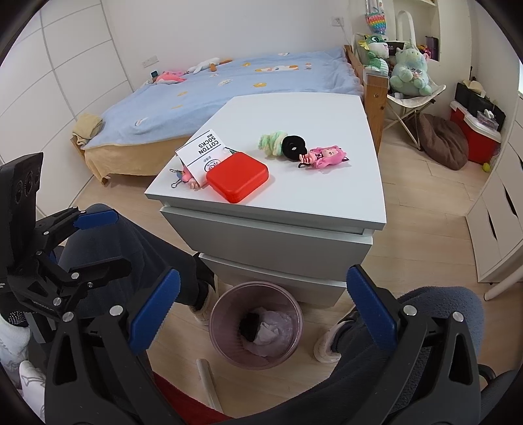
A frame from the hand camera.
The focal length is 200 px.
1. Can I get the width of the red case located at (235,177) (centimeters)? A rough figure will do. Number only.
6
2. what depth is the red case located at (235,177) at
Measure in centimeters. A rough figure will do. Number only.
24
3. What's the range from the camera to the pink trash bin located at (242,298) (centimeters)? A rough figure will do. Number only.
49
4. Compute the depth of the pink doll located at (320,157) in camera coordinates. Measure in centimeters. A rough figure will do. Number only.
24
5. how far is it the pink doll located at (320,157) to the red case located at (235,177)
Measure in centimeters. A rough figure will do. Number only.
11
